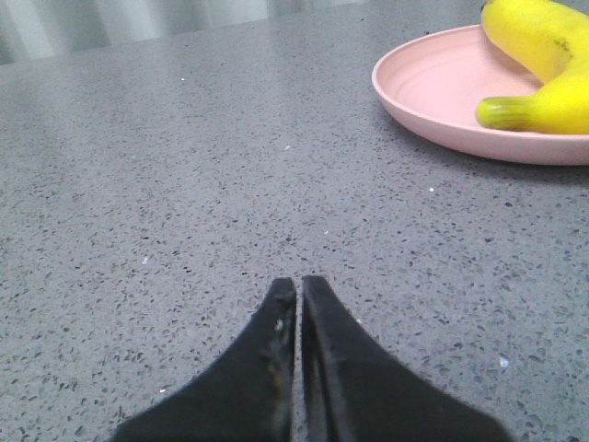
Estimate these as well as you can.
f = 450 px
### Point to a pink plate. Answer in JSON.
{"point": [432, 91]}

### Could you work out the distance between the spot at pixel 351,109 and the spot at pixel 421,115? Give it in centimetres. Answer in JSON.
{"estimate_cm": 9.3}

